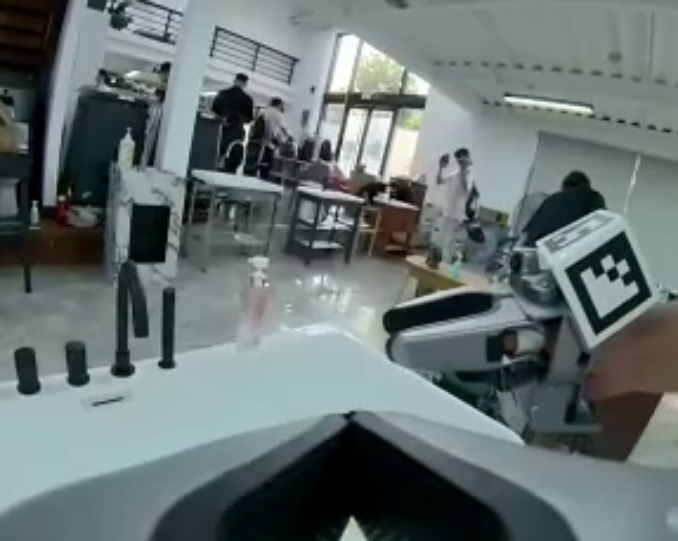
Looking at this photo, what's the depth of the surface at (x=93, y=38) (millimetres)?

It's about 2771 mm away.

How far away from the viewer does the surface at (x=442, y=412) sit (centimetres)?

Maybe 92.4 cm.

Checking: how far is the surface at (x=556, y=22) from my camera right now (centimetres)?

Roughly 257.0 cm from the viewpoint.

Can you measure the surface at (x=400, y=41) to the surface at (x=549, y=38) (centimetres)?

They're about 184.0 cm apart.

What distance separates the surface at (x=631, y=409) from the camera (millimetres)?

The surface at (x=631, y=409) sits about 1200 mm away.

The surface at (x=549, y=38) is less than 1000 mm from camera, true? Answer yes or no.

No

